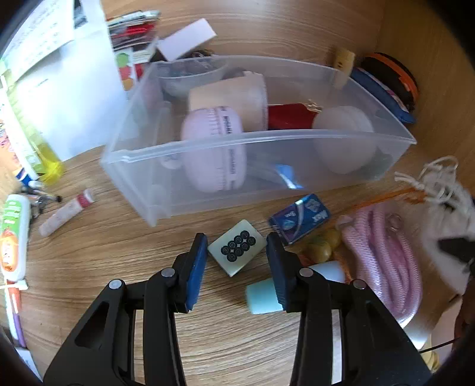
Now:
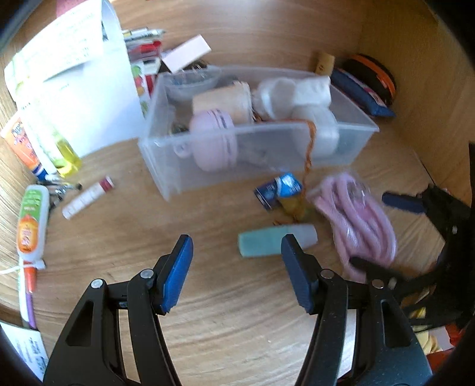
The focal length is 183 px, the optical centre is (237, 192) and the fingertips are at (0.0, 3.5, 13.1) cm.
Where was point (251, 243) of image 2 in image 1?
[261, 293]
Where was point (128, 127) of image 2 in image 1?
[113, 129]
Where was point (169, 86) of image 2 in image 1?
[164, 78]
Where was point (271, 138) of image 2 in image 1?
[290, 148]
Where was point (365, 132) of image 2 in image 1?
[400, 144]
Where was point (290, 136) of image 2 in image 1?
[315, 146]
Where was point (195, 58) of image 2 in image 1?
[197, 45]
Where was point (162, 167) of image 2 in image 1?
[144, 185]
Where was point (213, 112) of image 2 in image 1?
[216, 110]
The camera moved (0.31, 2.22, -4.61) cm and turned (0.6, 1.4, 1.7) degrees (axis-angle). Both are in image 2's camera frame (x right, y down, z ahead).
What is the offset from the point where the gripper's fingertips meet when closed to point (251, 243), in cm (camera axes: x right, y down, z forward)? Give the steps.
Match in image 1: (261, 293)
Lens distortion: too large to triangulate
Depth ≈ 14.5 cm
Right of the camera ≈ 1.1 cm
Down from the camera ≈ 4.2 cm
Offset = (right, down, depth) − fingertips = (1.1, 4.2, 14.5) − (0.0, 3.5, 13.1) = (1.1, 0.7, 1.4) cm
Would closing now pinch that exact spot? maybe
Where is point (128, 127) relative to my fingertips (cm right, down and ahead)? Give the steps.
Match in image 1: (113, 129)
Lens distortion: too large to triangulate
Depth ≈ 21.6 cm
Right of the camera ≈ -15.6 cm
Down from the camera ≈ -9.3 cm
Offset = (right, down, depth) − fingertips = (-15.6, -9.3, 21.6) − (0.0, 3.5, 13.1) = (-15.6, -12.8, 8.5) cm
Would closing now pinch that exact spot? no
